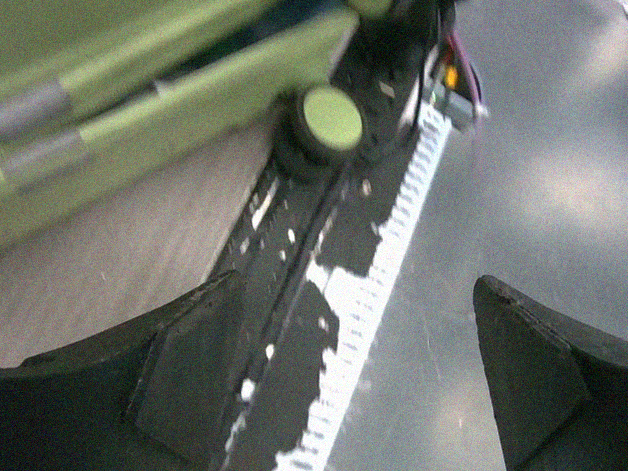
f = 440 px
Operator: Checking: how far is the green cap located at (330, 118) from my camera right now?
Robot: 29.6cm
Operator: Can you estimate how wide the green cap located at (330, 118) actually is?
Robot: 4.7cm
